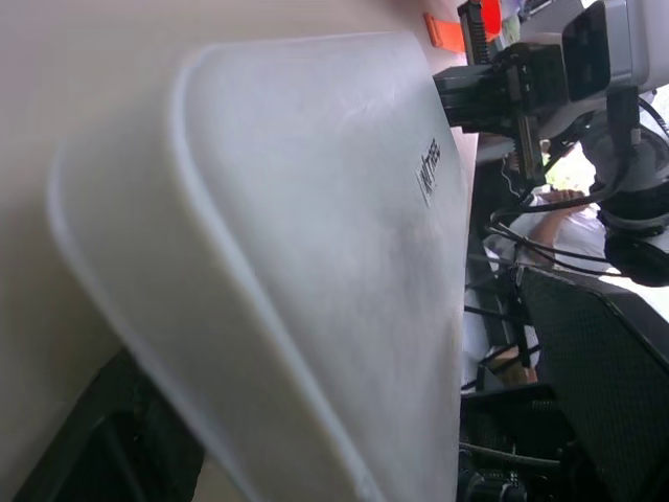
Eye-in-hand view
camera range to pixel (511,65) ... 23.6 cm.
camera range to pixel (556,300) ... 8.1 cm.
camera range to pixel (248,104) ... 6.2 cm.
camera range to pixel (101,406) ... 6.0 cm.
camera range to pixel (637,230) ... 35.4 cm.
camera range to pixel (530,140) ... 23.9 cm.
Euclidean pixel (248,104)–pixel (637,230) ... 40.2 cm.
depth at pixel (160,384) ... 6.4 cm.
